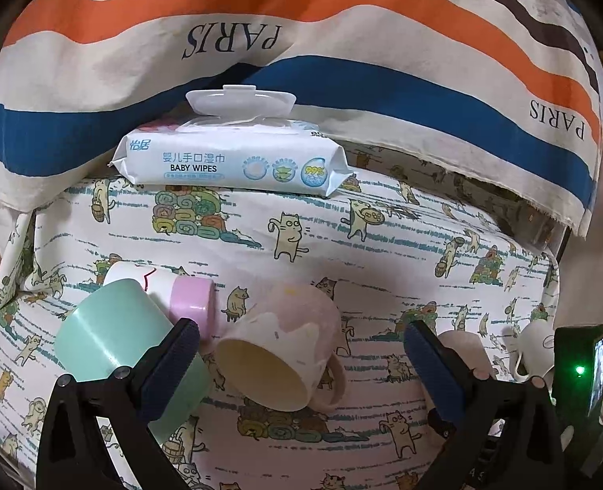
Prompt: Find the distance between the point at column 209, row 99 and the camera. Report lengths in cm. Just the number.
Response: 18.5

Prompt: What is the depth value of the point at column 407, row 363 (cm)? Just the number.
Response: 24.5

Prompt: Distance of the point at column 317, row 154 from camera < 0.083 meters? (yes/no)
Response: no

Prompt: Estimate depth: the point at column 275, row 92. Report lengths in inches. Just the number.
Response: 7.2

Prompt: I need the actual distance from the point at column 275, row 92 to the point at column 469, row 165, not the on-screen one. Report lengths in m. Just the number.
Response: 0.263

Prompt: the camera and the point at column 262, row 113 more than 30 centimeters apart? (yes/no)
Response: no

